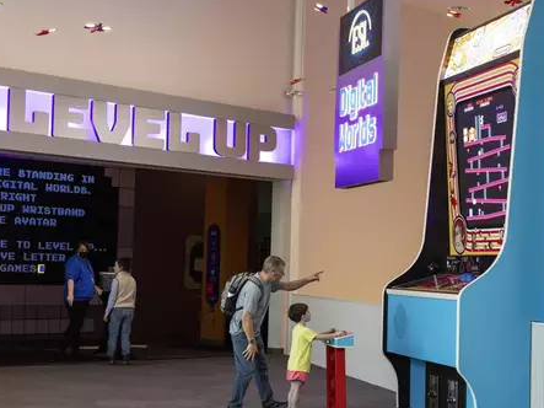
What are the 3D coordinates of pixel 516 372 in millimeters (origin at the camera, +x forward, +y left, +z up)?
(6580, -1938, -1339)

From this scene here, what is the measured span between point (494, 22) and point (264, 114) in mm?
4589

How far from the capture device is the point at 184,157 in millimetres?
10628

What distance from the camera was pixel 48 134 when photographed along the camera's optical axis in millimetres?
9668

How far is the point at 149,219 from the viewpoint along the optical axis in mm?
15446

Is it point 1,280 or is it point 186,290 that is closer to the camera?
point 1,280

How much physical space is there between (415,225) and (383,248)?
0.71 meters

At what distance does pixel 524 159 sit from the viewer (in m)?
6.62

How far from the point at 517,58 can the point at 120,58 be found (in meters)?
5.37

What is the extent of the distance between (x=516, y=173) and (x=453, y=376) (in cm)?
178

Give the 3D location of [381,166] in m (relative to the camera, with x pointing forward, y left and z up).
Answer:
(6.69, -0.88, 0.30)

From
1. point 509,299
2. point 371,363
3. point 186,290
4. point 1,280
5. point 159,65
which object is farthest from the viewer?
point 186,290

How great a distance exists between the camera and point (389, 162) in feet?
22.1

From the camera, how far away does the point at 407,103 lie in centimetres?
1273

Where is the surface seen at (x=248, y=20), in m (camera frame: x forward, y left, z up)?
(11.43, 0.32, 2.53)

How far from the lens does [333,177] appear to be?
38.8 ft

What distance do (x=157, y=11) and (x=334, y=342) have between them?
559cm

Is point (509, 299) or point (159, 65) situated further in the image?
point (159, 65)

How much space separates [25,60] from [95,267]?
4916 millimetres

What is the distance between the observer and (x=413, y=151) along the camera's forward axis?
12.7 meters

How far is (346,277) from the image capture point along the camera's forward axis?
1203 centimetres

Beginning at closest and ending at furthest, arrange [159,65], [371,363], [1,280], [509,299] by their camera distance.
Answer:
1. [509,299]
2. [371,363]
3. [159,65]
4. [1,280]

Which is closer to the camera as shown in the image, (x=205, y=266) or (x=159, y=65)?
(x=159, y=65)
